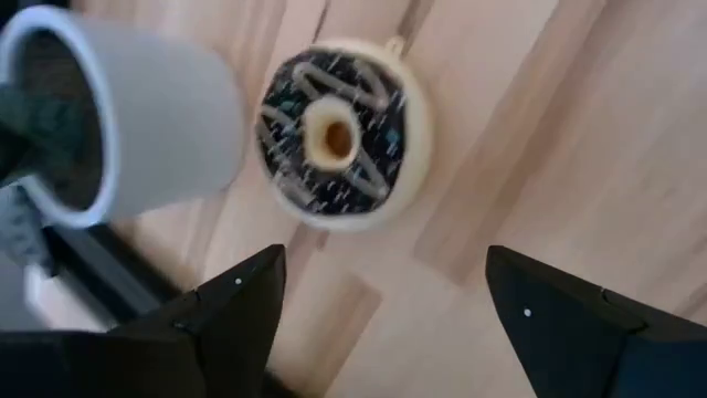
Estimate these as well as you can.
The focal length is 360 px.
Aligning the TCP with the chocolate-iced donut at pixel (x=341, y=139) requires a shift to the left.
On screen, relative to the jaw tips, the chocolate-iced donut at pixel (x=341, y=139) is higher.
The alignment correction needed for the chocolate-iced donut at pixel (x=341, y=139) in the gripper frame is 16 millimetres to the left and 30 millimetres up.
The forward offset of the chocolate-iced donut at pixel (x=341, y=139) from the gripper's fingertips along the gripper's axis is 45 millimetres.
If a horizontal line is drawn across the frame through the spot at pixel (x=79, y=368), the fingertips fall above it.
